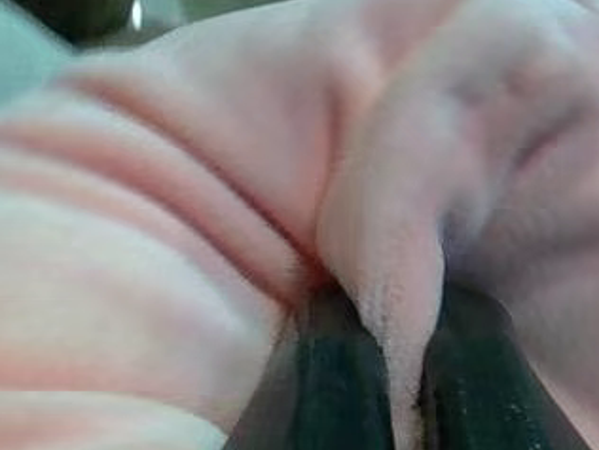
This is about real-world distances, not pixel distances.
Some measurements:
The Euclidean distance from the point at <88, 418> to the point at <344, 371> measures 2.3 cm.
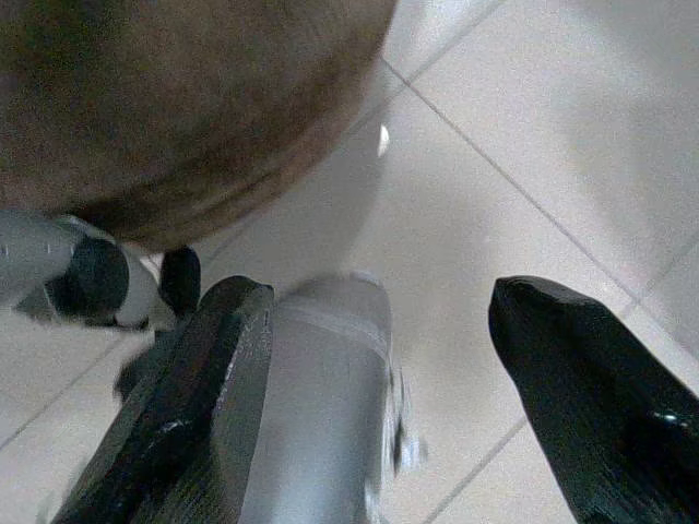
The Euclidean distance from the point at <511, 337> to the point at <204, 249> measures 71.7 cm.
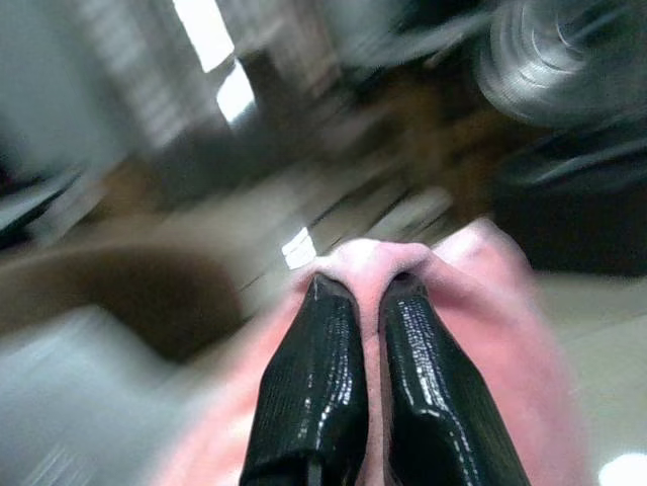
The Euclidean distance from the point at <239, 294> to the point at <379, 398> measures 85.9 cm.
